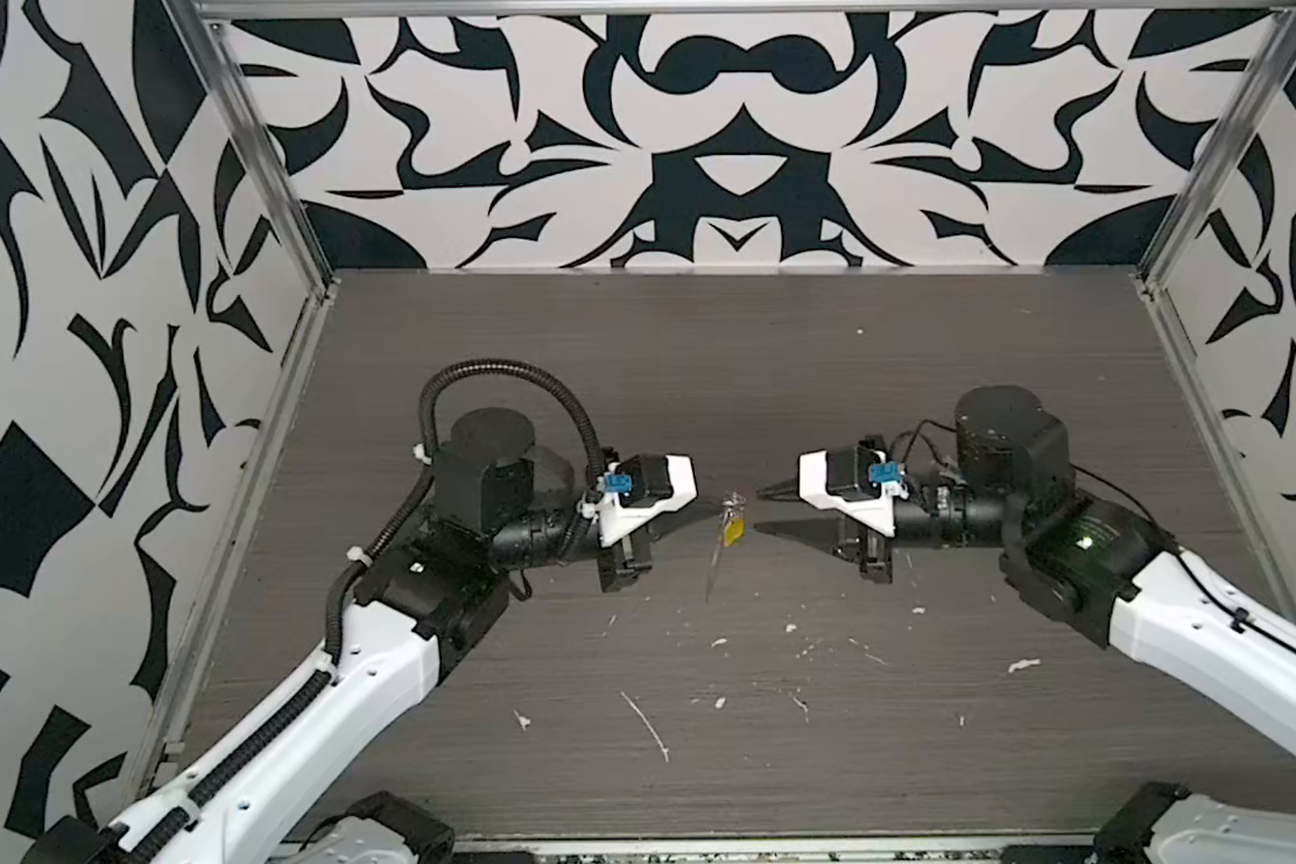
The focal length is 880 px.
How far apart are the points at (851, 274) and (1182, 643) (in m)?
0.816
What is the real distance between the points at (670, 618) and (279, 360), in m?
0.657
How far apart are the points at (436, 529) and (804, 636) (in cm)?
44.3
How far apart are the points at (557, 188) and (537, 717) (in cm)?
64.7
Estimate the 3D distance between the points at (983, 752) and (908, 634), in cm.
12.7
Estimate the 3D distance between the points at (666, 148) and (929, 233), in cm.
39.2
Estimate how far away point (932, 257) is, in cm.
126.6
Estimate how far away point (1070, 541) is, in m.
0.571
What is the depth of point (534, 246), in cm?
123.3
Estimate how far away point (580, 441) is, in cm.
58.1
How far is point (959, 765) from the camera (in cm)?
83.0
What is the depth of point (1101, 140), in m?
1.123
